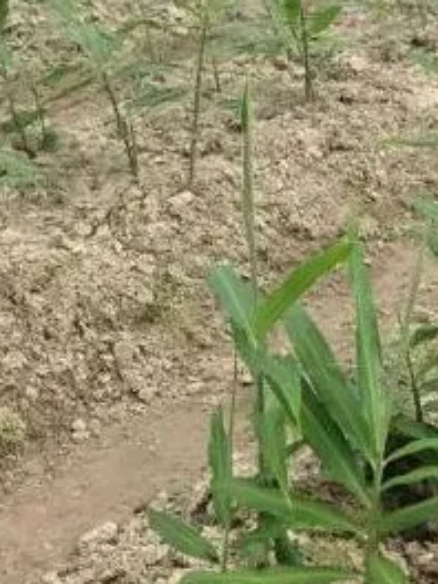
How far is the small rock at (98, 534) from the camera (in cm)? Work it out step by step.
Opposite edges: (77, 544), (119, 526)
Physical size ~ 9.4 cm
Size in pixels = sqrt((119 - 77)**2 + (544 - 526)**2) = 46 px
Focal length ~ 1380 px
Depth = focal length * physical size / size in pixels = 1380 * 9.4 / 46 = 282.0 cm
